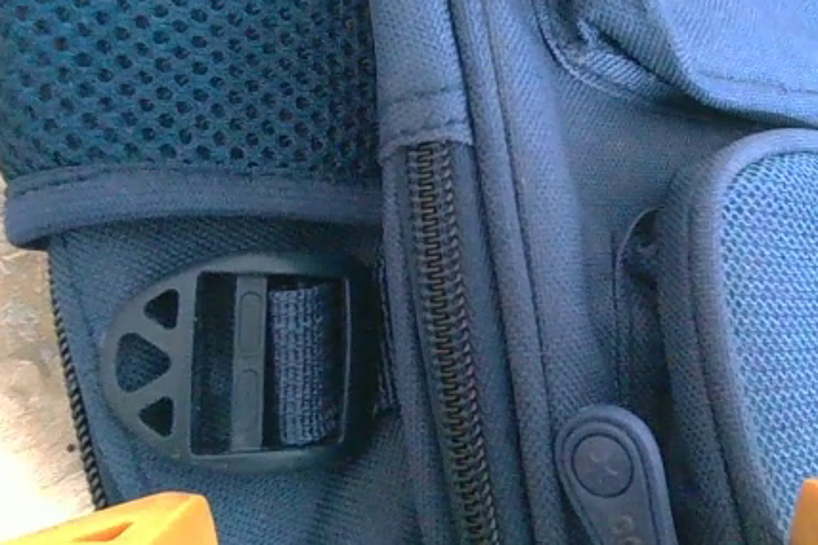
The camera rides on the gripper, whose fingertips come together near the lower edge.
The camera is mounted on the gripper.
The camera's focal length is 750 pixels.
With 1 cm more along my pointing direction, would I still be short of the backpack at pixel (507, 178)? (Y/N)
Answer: Y.
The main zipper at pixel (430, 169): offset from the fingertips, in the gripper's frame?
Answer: Left 1.0 cm, up 3.9 cm, forward 2.3 cm.
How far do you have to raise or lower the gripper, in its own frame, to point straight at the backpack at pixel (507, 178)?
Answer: Up 3.8 cm.
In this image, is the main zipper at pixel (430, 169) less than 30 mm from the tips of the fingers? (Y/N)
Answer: N.
